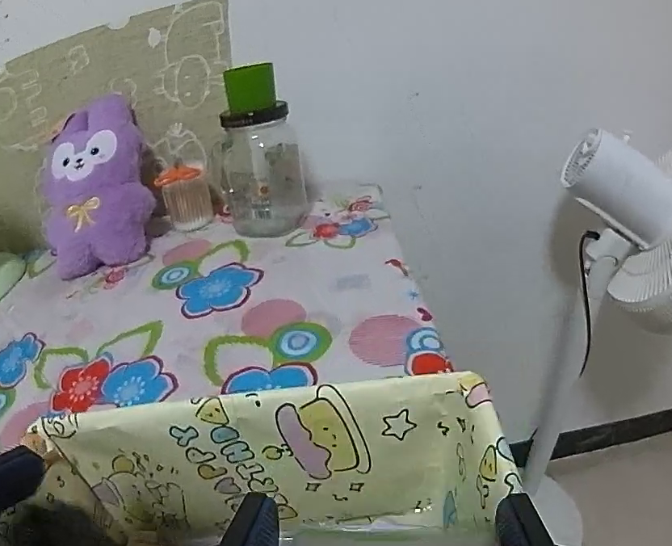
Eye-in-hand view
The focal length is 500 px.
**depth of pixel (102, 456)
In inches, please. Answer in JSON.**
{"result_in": 7.4}

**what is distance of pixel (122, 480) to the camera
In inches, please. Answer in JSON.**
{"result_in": 7.6}

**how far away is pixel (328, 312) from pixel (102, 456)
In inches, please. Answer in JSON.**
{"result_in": 9.4}

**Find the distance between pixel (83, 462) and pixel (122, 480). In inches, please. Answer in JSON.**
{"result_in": 0.8}

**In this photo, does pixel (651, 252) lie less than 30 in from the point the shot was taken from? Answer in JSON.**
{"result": true}

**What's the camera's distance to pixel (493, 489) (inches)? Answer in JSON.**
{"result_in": 5.6}

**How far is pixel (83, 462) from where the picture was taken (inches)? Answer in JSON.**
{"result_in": 7.4}

